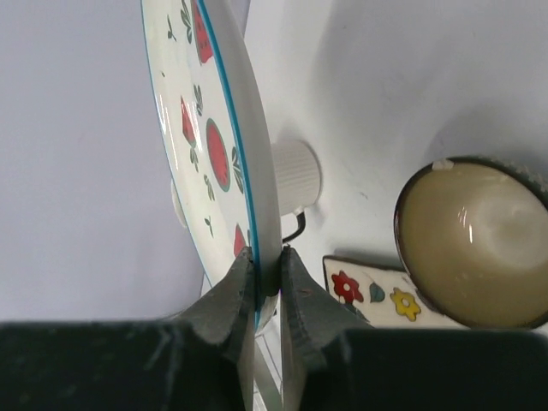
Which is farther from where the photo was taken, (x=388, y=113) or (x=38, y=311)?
(x=38, y=311)

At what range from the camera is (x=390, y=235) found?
0.356 metres

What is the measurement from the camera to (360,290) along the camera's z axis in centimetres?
39.7

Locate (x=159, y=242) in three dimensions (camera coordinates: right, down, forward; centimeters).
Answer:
(-24.8, 8.1, 80.3)

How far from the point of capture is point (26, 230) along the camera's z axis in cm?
60.6

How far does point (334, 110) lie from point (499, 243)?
0.206 metres

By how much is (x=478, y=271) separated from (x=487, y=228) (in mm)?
31

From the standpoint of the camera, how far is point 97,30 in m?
0.436

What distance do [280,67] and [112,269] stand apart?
581mm

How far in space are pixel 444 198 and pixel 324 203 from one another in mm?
194

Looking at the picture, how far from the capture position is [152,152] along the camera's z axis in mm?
617

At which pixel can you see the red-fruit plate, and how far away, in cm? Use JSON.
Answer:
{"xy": [209, 128], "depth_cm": 19.2}

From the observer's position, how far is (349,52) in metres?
0.349

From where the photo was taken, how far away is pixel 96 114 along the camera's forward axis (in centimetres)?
51.5

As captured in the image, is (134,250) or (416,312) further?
(134,250)

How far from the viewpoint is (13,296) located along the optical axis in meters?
0.709

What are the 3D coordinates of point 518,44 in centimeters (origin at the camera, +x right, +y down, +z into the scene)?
(15.1, -9.9, 22.8)

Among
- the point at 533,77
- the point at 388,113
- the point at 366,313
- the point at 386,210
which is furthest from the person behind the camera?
the point at 366,313
